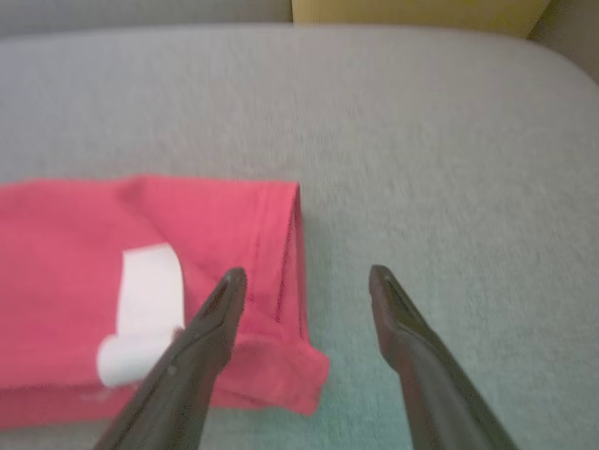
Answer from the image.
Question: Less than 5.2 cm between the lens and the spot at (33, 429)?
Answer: no

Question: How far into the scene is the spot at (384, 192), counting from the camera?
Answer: 19.0 cm

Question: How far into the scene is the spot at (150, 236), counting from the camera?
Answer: 13.9 cm

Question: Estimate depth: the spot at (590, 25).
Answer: 34.3 cm

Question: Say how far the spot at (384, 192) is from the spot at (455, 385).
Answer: 14.0 cm

